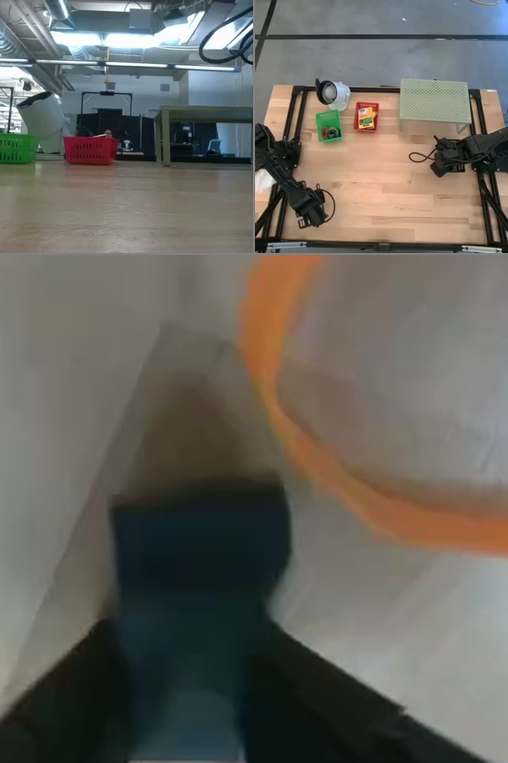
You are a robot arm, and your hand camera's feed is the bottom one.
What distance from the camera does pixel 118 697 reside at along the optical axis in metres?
0.081

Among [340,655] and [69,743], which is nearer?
[69,743]

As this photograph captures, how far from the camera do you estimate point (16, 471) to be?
8.4 cm

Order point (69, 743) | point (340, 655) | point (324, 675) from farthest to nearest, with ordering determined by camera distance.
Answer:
point (340, 655), point (324, 675), point (69, 743)

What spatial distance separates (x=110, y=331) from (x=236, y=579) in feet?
0.107

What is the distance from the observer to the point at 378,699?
3.23 inches

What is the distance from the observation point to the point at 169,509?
3.29 inches

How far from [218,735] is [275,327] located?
53mm

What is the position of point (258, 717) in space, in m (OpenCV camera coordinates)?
(0.000, 0.026, 0.092)

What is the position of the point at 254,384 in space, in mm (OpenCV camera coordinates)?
(0, -14, 80)

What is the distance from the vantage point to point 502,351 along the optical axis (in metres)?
0.082

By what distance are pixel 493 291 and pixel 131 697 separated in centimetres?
6.0

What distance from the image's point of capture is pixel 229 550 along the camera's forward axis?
8.5cm

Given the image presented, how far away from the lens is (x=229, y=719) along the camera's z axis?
0.095 meters

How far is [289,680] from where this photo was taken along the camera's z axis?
0.280ft

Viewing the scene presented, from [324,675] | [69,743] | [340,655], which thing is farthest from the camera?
[340,655]

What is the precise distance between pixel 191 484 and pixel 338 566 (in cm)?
2.6

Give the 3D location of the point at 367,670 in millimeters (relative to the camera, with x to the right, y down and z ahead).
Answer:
(17, 26, 118)

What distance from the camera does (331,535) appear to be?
97 mm

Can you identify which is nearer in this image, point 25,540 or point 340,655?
point 25,540

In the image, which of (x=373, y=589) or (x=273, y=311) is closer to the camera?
(x=273, y=311)

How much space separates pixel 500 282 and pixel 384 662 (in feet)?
0.202
